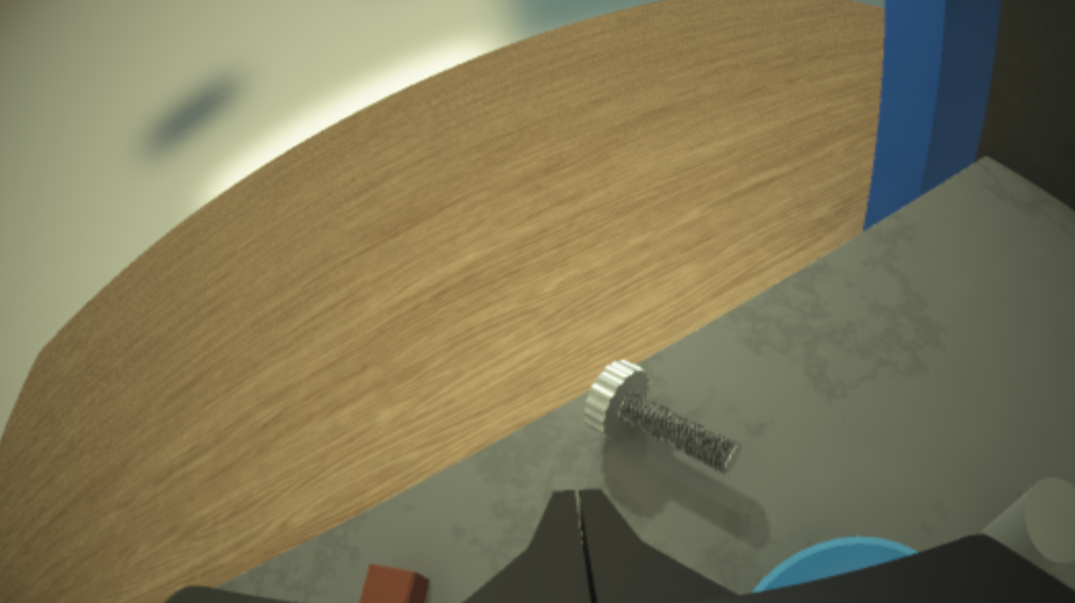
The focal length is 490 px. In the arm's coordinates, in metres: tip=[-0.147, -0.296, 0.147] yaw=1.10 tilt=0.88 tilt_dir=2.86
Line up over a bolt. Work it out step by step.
Bolt: pixel (653, 418)
Going straight down, the gripper lands at: (621, 577)
Offset right in the picture ≈ 0.025 m
Offset up in the picture ≈ 0.065 m
Picture right, in the arm's axes = (cos(yaw), sin(yaw)) = (cos(1.10), sin(1.10)) = (0.454, 0.891)
Picture up, in the arm's axes = (-sin(yaw), cos(yaw)) = (-0.891, 0.454)
Move = offset right * picture right + offset up * picture up = 0.025 * (0.454, 0.891) + 0.065 * (-0.891, 0.454) = (-0.047, 0.052) m
New position = tip + move = (-0.147, -0.296) + (-0.047, 0.052) = (-0.194, -0.244) m
Distance to move = sqrt((-0.047)^2 + 0.052^2) = 0.070 m
Already lined up (within 0.02 m)? 0.070 >= 0.02, so no
